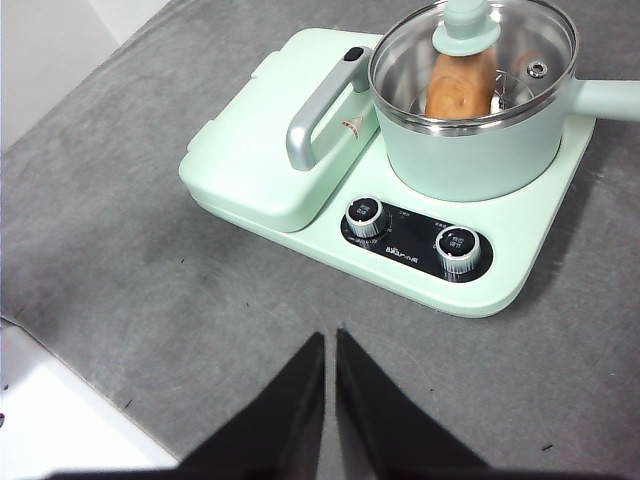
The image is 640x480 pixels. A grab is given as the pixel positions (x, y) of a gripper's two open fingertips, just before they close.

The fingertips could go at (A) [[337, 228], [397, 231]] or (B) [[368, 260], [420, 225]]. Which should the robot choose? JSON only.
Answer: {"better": "A", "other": "misses"}

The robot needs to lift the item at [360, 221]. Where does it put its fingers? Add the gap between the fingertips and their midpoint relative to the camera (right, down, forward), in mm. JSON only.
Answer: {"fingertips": [[345, 198], [391, 244]], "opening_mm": 72, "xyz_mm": [35, -17, 403]}

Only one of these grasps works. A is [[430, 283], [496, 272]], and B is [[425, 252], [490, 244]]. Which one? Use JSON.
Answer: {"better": "B", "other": "slips"}

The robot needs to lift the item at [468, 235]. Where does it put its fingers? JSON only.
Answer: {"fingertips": [[423, 255], [493, 249]]}

